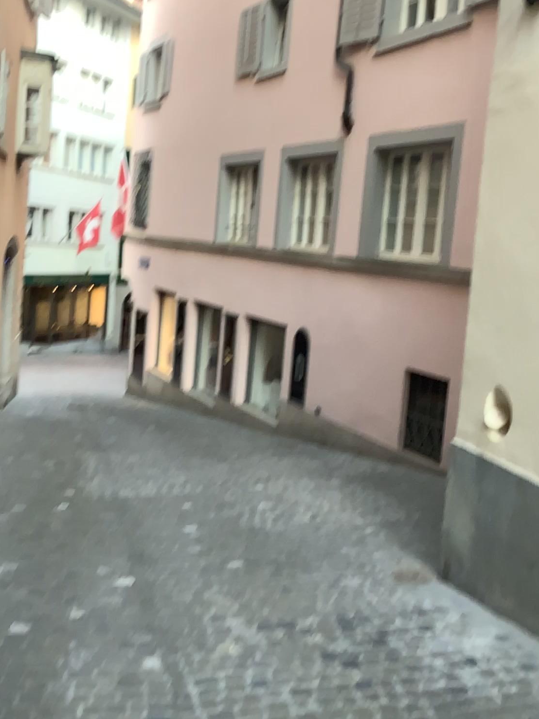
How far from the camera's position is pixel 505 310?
446cm

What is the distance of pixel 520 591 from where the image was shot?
4.22 metres

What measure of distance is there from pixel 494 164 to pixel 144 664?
3278 mm

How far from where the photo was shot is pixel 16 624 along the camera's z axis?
13.3ft

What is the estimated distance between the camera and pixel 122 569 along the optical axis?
4.90 m

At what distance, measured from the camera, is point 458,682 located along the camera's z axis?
3.58 metres

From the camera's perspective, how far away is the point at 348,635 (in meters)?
4.05

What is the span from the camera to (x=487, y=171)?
14.9ft

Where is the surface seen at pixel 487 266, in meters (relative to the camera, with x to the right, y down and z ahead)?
(1.30, -0.55, 4.62)

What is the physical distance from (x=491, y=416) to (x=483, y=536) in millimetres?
701

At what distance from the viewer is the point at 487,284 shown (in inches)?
182

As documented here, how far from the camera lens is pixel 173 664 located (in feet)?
12.1

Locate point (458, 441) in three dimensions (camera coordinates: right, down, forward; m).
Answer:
(1.17, 0.51, 4.85)

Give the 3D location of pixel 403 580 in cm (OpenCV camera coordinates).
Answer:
(82, 135, 483)
